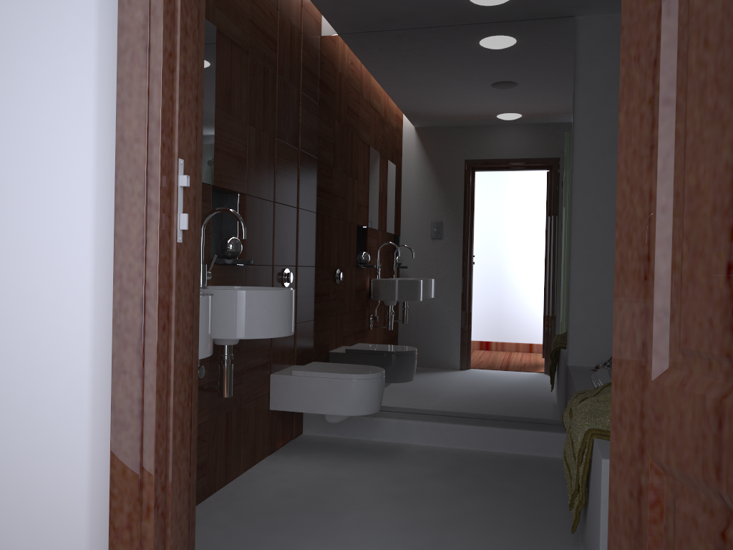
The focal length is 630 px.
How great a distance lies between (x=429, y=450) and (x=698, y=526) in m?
2.76

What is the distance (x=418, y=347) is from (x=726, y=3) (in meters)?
3.04

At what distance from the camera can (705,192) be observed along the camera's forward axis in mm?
670

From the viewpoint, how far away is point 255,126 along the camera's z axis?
9.65ft

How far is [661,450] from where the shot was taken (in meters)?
0.73

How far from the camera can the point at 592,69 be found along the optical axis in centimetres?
338

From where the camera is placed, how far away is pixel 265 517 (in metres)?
2.40

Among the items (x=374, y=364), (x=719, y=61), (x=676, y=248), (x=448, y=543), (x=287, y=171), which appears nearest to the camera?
(x=719, y=61)

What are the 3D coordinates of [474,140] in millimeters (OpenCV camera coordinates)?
(602, -749, 3521)

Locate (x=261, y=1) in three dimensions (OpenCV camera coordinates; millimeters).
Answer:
(-491, -1278, 2971)

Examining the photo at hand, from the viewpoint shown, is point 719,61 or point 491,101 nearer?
point 719,61

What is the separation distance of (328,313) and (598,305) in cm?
150

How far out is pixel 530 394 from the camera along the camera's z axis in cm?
345

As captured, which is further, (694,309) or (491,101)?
(491,101)

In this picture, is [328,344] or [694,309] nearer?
[694,309]

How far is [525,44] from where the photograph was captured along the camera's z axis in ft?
11.3

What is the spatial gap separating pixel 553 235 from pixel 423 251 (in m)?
0.71

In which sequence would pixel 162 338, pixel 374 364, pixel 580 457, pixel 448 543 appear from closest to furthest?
1. pixel 162 338
2. pixel 580 457
3. pixel 448 543
4. pixel 374 364

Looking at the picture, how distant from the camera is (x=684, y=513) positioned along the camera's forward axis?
69 centimetres

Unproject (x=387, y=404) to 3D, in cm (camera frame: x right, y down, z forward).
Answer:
(12, 74, 366)

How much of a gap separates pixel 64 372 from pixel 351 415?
2078mm

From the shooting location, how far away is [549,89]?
3419 mm

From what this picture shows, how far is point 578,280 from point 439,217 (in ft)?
2.72
